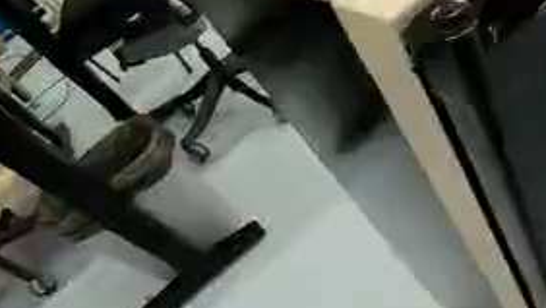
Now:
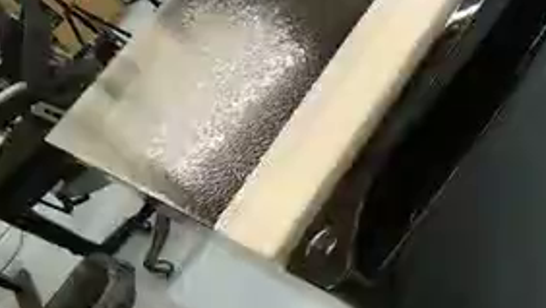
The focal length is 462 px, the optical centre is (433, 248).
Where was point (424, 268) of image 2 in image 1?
[528, 70]
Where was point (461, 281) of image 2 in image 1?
out of view
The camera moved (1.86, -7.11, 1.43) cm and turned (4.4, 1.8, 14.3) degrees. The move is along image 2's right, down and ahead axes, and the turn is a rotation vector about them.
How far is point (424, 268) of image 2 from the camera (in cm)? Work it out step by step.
Same point in image 1: (528, 70)
Lens distortion: small
Corrected for the turn = (528, 70) rotated by (-4.4, -1.8, -14.3) degrees = (470, 95)
Parallax in y = 95 - 268 = -173 px
Pixels from centre = 95 - 248 = -153 px
Depth = (focal length * move down - pixels from centre * move ahead) / parallax = (462 * (-7.11) - (-153) * 1.43) / (-173) = (-3284.82 - (-218.79)) / (-173) = -3066.03 / (-173) = 17.7 cm
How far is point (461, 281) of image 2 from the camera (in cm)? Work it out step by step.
Same point in image 1: out of view, so can't triangulate
Estimated depth: about 19.8 cm
